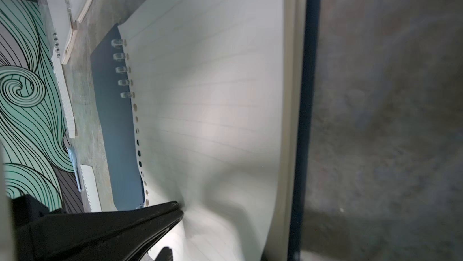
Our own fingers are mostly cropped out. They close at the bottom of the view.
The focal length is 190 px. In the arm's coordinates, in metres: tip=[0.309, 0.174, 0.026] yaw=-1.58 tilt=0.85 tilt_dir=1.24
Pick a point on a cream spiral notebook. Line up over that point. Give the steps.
Cream spiral notebook: pixel (213, 37)
Going straight down, the gripper lands at: (229, 242)
Offset right in the picture ≈ -0.005 m
Offset up in the picture ≈ 0.097 m
Picture right, in the arm's axes = (cos(yaw), sin(yaw)) = (cos(-1.58), sin(-1.58)) = (-0.009, -1.000)
Picture up, in the arm's axes = (-sin(yaw), cos(yaw)) = (1.000, -0.009)
Move = offset right × picture right + offset up × picture up = -0.005 × (-0.009, -1.000) + 0.097 × (1.000, -0.009) = (0.097, 0.004) m
New position = tip + move = (0.309, 0.174) + (0.097, 0.004) = (0.406, 0.178) m
Length of the move = √(0.097² + 0.004²) = 0.097 m
Lined up to begin with (within 0.02 m)? 0.097 ≥ 0.02, so no
